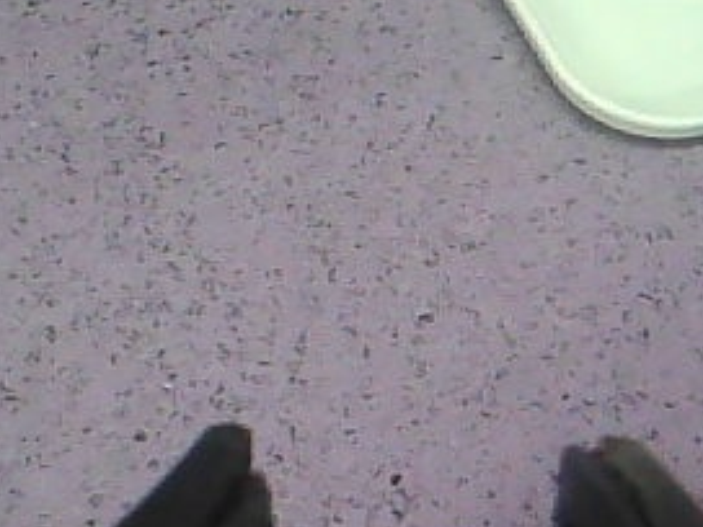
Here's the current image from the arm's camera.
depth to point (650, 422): 0.291 meters
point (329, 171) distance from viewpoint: 0.328 meters
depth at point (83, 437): 0.298 meters
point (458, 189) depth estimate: 0.323 meters
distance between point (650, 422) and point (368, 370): 0.067 meters
